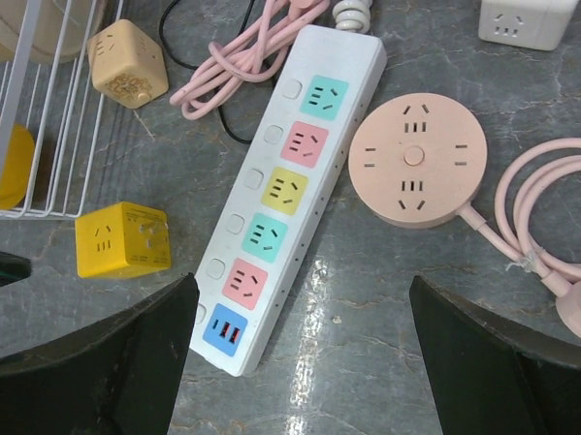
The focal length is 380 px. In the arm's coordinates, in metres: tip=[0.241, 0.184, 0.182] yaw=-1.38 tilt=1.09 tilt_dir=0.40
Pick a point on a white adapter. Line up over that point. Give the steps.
White adapter: pixel (520, 23)
Spot straight below the gripper: (381, 294)
Gap right in the picture ≈ 0.112 m
Gap up in the picture ≈ 0.186 m
Picture right, in the arm's axes = (cos(yaw), sin(yaw)) = (cos(-1.38), sin(-1.38)) = (0.190, -0.982)
Picture up, in the arm's axes = (-sin(yaw), cos(yaw)) = (0.982, 0.190)
Move = gap right × picture right + gap up × picture up = 0.112 × (0.190, -0.982) + 0.186 × (0.982, 0.190) = (0.204, -0.075) m
Target = tip + move = (0.241, 0.184) + (0.204, -0.075) = (0.445, 0.109) m
Length of the move = √(0.204² + (-0.075)²) = 0.217 m
Lined up before moving (within 0.02 m)? 0.217 ≥ 0.02, so no
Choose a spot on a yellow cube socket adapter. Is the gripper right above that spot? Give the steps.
Yellow cube socket adapter: pixel (121, 237)
Spot straight below the gripper: (381, 294)
Gap right in the picture ≈ -0.213 m
Gap up in the picture ≈ 0.049 m
Picture right, in the arm's axes = (cos(yaw), sin(yaw)) = (cos(-1.38), sin(-1.38)) = (0.190, -0.982)
Picture up, in the arm's axes = (-sin(yaw), cos(yaw)) = (0.982, 0.190)
Move = gap right × picture right + gap up × picture up = -0.213 × (0.190, -0.982) + 0.049 × (0.982, 0.190) = (0.008, 0.218) m
Target = tip + move = (0.241, 0.184) + (0.008, 0.218) = (0.249, 0.402) m
Length of the move = √(0.008² + 0.218²) = 0.218 m
Lined up (within 0.02 m)? 0.218 ≥ 0.02, so no
